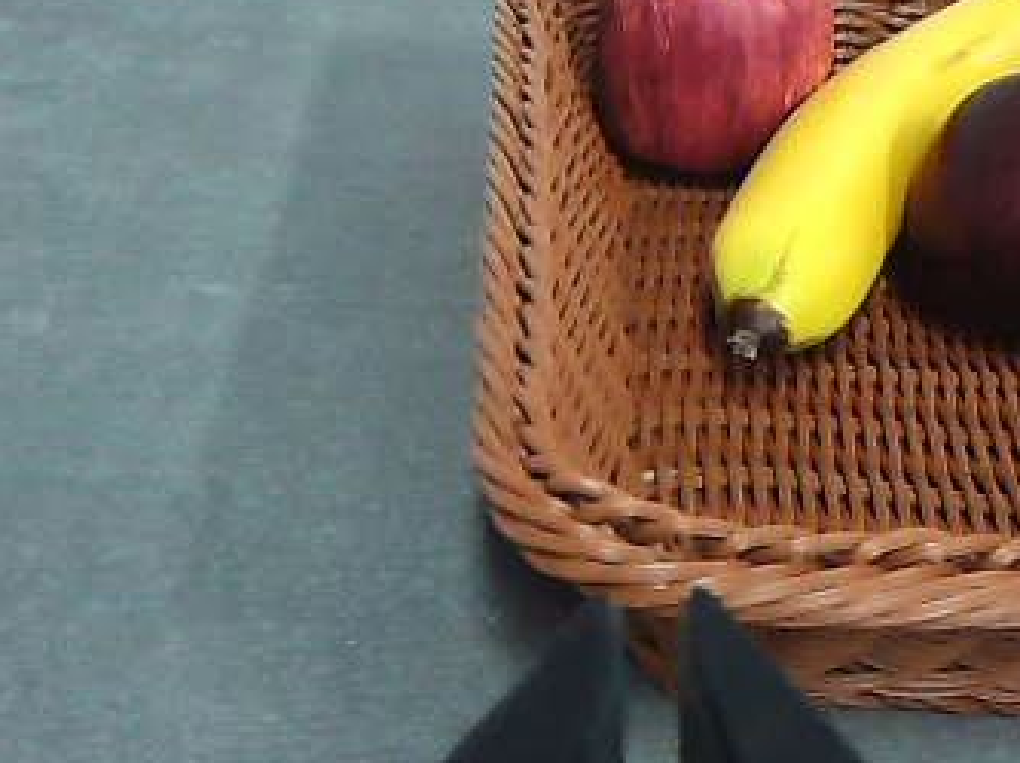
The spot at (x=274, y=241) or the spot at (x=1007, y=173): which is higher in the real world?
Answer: spot at (x=1007, y=173)
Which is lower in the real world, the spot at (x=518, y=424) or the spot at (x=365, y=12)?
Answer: spot at (x=365, y=12)
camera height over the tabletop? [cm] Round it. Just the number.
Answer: 21
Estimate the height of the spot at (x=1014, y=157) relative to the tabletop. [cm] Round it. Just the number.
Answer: 6
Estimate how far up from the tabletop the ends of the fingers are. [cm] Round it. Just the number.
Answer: 12
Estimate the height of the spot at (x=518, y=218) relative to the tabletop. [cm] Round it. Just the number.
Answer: 6
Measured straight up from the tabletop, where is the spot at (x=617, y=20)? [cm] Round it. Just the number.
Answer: 6
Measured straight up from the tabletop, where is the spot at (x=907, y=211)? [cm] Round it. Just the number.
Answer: 4
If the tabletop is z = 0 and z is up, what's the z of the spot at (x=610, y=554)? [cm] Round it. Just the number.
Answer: 6
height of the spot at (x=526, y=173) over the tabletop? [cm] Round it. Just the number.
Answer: 6
